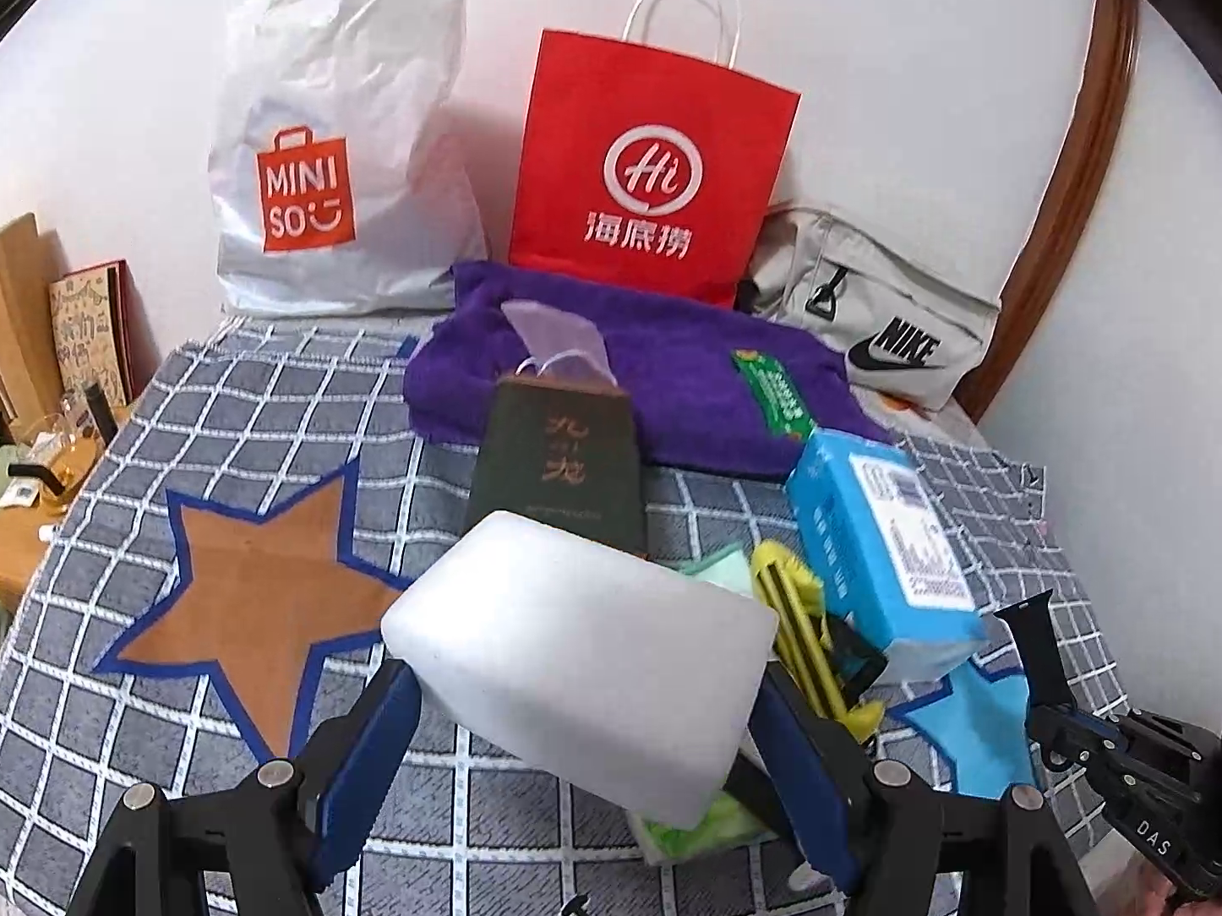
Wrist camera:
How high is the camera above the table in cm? 22.0 cm
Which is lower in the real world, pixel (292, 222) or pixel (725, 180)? pixel (292, 222)
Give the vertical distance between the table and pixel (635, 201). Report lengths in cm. 12.2 cm
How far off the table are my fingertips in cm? 10.0 cm
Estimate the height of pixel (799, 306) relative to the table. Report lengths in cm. 6.0 cm
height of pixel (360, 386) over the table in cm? 0.0 cm
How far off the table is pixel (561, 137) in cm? 16.9 cm
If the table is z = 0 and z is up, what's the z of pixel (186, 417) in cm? 0.0 cm
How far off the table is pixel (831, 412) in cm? 1.8 cm
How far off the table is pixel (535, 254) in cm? 5.1 cm
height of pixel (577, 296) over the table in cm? 2.5 cm
